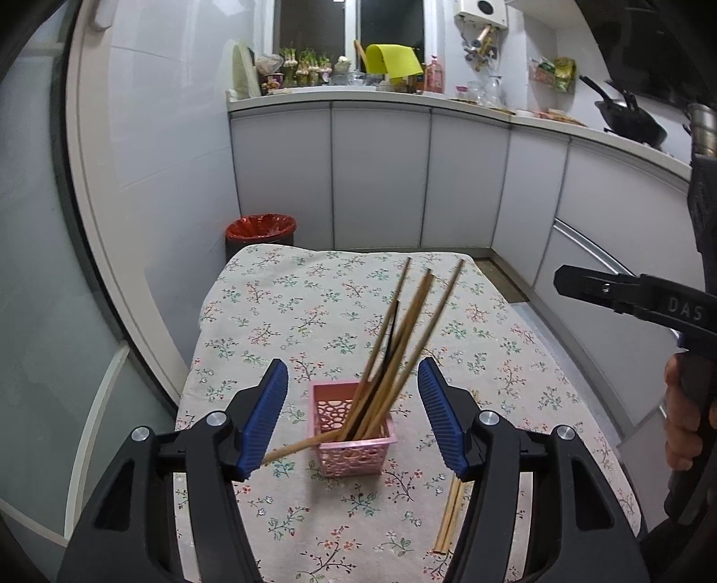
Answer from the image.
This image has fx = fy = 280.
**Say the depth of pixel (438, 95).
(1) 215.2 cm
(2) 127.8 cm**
(2)

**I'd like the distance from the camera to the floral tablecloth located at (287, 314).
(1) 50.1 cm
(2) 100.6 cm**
(1)

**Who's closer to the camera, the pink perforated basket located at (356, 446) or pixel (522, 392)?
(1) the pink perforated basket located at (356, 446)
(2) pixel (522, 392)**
(1)

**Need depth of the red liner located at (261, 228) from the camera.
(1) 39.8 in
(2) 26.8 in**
(1)

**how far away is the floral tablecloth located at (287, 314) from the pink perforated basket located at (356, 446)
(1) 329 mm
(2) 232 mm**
(1)

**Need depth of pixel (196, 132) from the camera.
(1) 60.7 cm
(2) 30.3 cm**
(1)

